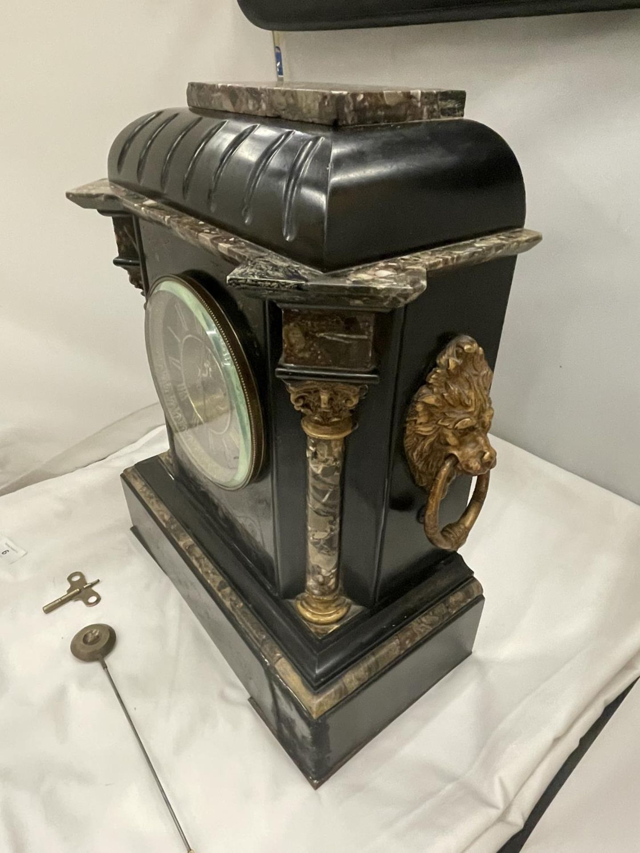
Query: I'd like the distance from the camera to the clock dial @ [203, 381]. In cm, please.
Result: 52.0 cm
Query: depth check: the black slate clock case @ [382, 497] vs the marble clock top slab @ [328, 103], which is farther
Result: the black slate clock case
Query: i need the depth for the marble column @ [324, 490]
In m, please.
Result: 0.462 m
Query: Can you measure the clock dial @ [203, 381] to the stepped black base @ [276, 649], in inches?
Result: 7.3 in
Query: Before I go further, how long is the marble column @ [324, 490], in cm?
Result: 14.5 cm
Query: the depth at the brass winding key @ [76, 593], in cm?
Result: 64.9 cm
